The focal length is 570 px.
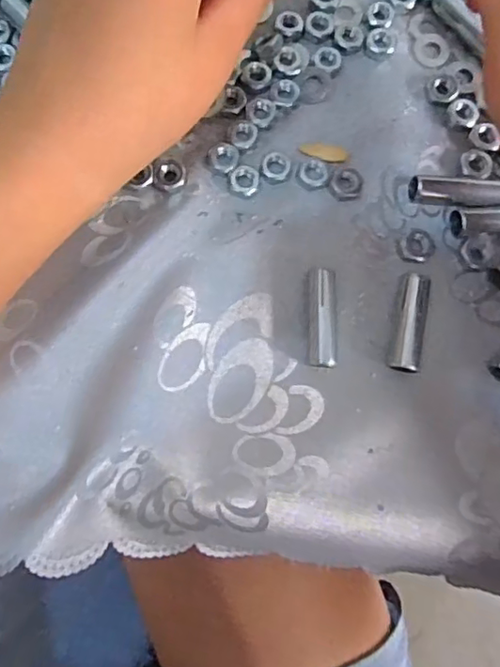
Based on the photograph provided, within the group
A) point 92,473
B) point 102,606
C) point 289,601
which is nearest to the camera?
point 92,473

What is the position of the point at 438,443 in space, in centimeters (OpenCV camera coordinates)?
(7.1, 4.2, 24.1)

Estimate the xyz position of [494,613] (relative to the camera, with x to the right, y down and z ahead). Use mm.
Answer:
(376, 436, 1017)

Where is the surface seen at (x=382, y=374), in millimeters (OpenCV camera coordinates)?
(51, 15, 241)

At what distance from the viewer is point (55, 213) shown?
0.570ft

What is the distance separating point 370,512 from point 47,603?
255 millimetres

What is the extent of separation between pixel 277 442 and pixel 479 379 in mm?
85

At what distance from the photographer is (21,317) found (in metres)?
0.225

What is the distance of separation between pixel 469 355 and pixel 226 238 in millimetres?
110

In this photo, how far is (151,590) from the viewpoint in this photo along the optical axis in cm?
33.1

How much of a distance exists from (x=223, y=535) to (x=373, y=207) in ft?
0.492

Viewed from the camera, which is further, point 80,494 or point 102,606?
point 102,606

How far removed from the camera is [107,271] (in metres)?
0.231

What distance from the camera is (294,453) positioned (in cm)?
23.2

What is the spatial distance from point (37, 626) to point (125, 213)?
0.291 meters

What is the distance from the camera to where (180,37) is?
6.60 inches

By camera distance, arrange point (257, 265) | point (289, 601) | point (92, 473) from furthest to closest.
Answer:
point (289, 601) → point (257, 265) → point (92, 473)

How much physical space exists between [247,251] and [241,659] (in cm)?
20.7

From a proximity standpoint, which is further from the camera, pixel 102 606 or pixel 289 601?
pixel 102 606

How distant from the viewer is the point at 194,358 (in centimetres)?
23.1

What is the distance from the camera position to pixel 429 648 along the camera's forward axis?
101.9cm

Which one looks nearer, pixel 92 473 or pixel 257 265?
pixel 92 473

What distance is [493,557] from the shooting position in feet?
0.795
